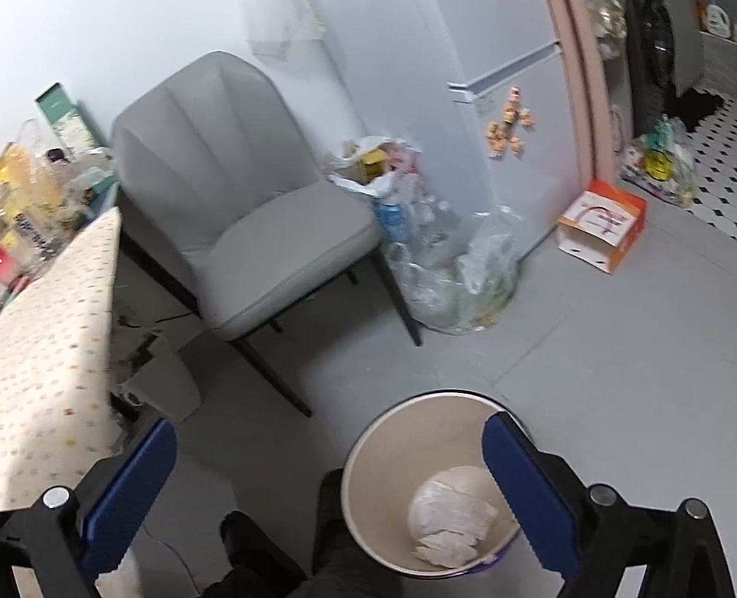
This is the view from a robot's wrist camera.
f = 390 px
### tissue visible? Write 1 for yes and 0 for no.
1

